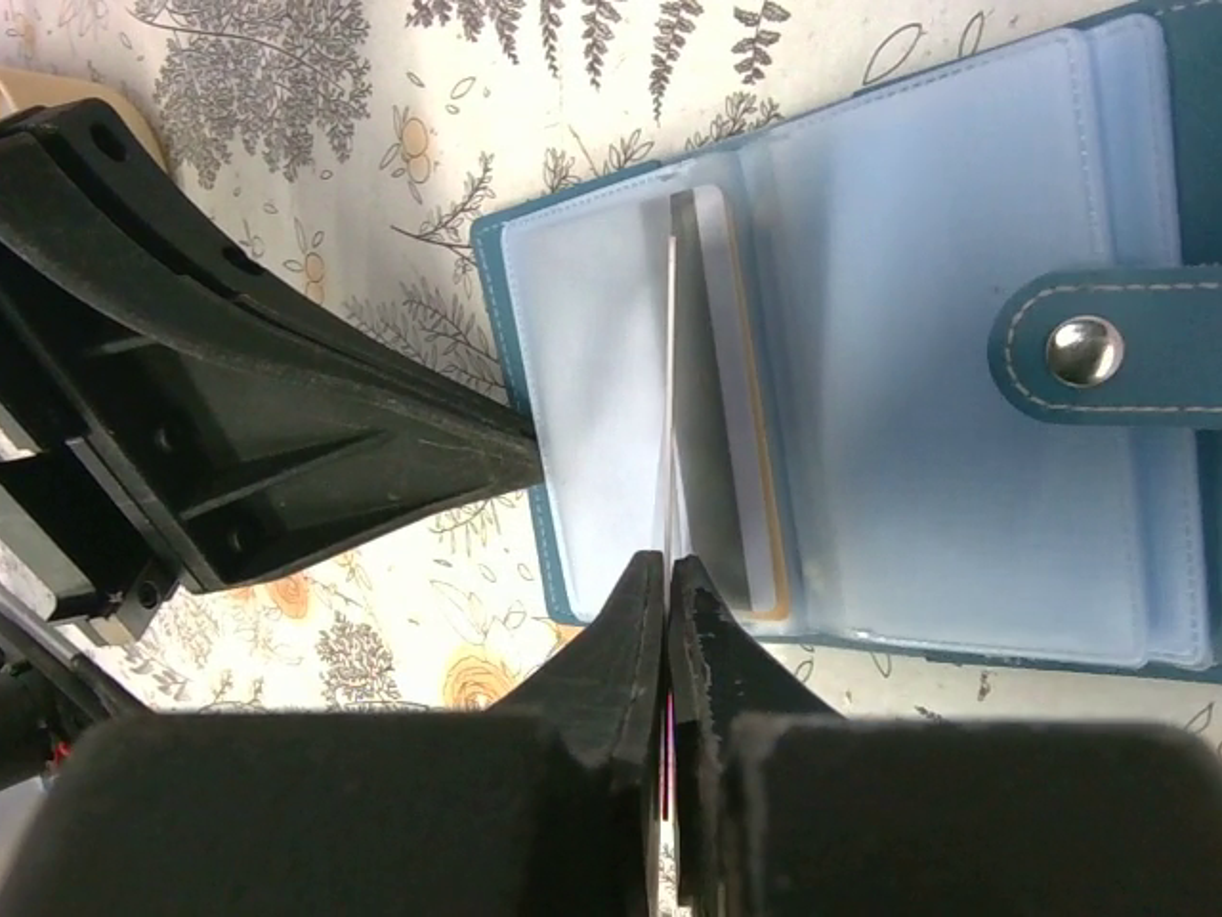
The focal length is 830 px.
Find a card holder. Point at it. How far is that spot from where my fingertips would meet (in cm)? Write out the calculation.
Where the fingertips would meet: pixel (670, 570), depth ~ 14.9 cm
Card holder: pixel (1108, 564), depth ~ 13.1 cm
Forward = object depth - fingertip depth = 13.1 - 14.9 = -1.8 cm
Right of the fingertips ~ 7.0 cm
Down from the fingertips ~ -0.3 cm
Straight-line distance = sqrt(forward**2 + right**2 + down**2) = sqrt((-1.8)**2 + 7.0**2 + (-0.3)**2) = 7.2 cm
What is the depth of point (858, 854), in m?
0.030
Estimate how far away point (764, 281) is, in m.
0.157
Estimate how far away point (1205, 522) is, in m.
0.124
